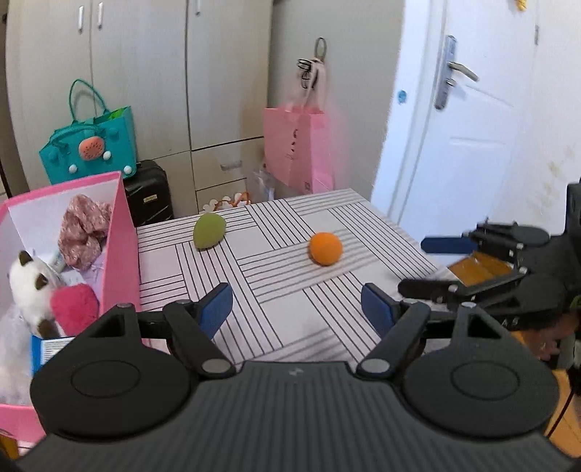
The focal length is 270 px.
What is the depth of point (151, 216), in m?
0.828
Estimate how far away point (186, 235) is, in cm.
37.6
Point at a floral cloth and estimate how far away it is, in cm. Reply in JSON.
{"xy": [83, 228], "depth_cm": 23.5}
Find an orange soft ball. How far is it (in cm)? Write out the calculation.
Location: (326, 248)
Edges: (307, 249), (342, 249)
Size in pixels = 342 - 307 = 35 px
True size ≈ 4.6 cm
Depth = focal length · true size / size in pixels = 270 · 4.6 / 35 = 35.5 cm
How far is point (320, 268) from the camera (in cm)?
34.9
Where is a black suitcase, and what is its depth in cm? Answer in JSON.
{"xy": [149, 196], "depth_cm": 79.1}
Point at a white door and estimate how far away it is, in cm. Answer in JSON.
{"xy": [472, 127], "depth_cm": 75.0}
